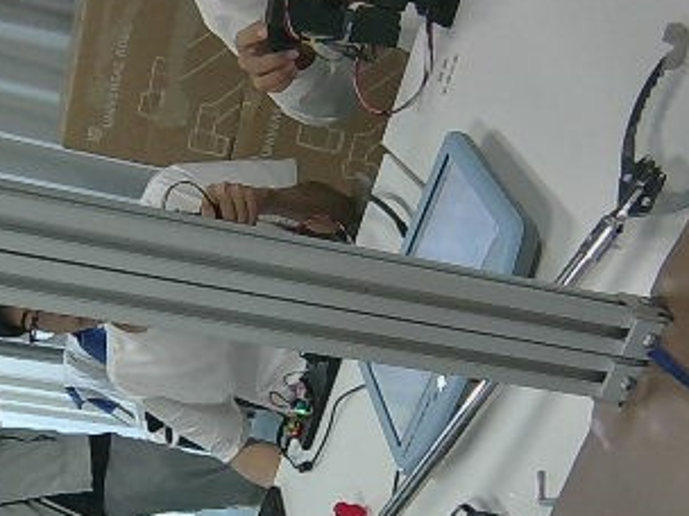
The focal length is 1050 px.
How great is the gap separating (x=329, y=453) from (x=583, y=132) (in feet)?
1.823

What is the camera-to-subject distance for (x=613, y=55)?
0.927 m

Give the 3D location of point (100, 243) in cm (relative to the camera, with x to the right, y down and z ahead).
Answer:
(-12.8, -0.8, 54.8)

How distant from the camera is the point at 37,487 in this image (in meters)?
2.014

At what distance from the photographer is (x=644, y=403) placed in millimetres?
678

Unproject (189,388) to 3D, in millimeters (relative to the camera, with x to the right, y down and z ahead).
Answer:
(-256, 215, 1727)

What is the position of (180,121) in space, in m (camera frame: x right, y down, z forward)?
(-0.464, -0.387, 2.994)

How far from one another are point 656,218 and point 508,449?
0.246 meters

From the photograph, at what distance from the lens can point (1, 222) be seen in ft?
1.744

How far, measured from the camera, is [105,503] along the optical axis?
2.064 metres

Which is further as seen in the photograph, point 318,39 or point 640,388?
point 318,39

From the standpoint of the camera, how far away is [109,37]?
288.6 cm

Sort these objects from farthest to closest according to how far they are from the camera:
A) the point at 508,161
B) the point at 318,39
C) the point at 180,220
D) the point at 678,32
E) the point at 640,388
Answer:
the point at 318,39 > the point at 508,161 > the point at 678,32 > the point at 640,388 > the point at 180,220

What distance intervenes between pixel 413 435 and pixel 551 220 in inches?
9.86

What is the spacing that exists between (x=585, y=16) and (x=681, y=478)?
18.83 inches

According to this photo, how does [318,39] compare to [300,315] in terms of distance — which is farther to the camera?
[318,39]

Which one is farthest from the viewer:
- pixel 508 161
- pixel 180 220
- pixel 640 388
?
pixel 508 161

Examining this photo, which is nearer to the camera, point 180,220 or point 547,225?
point 180,220

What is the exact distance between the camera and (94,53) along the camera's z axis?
113.56 inches

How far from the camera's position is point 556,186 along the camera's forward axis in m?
0.966

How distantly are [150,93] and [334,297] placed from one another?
8.080 feet

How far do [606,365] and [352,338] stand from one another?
6.51 inches

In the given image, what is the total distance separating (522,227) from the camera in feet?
3.082
